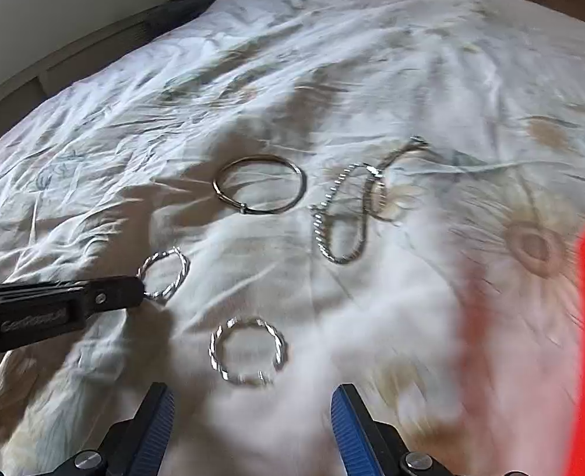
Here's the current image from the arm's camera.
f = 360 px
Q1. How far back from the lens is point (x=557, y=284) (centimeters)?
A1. The camera is 17.9 centimeters from point (x=557, y=284).

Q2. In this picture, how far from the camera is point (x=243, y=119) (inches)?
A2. Estimated at 12.6 inches.

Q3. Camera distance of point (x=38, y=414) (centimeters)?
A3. Roughly 15.9 centimeters from the viewpoint.

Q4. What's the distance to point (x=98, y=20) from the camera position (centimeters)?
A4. Point (x=98, y=20) sits about 131.4 centimeters away.

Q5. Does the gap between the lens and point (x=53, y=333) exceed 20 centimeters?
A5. no

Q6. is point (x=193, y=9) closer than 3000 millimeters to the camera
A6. yes

